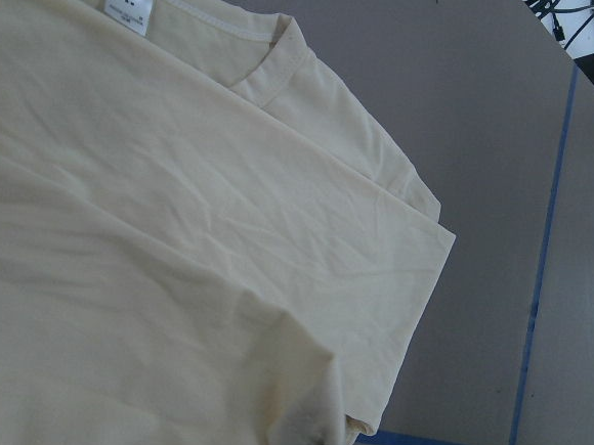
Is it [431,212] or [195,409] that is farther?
[431,212]

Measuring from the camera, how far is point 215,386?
0.243 metres

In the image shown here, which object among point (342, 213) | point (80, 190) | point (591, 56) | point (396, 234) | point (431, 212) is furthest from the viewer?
point (591, 56)

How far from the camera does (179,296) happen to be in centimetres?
23.4

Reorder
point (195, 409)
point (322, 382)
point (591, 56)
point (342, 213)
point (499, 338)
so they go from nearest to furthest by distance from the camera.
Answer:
1. point (322, 382)
2. point (195, 409)
3. point (342, 213)
4. point (499, 338)
5. point (591, 56)

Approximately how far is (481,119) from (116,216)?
31.0 cm

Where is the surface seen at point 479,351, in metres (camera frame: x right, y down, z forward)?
(0.149, 0.105, 0.387)

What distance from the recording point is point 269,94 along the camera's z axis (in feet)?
0.903

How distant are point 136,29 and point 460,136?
0.848 ft

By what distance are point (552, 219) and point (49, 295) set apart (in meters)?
0.442

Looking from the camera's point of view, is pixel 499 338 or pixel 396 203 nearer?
pixel 396 203

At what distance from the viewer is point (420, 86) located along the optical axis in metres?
0.355

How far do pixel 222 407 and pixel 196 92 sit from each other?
0.534ft

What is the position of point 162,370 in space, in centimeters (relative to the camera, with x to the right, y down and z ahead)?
(-6.5, 7.2, 23.0)

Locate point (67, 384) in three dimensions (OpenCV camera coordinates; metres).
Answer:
(-0.099, 0.070, 0.204)

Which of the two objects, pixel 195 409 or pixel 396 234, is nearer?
pixel 195 409

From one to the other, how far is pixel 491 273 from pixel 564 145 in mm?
183

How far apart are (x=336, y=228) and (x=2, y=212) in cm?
17.8

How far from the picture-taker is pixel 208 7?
255 mm

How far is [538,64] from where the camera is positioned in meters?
0.458

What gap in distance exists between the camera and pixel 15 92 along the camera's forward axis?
199mm

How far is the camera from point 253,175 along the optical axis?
0.265m

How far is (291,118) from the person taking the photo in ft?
0.929
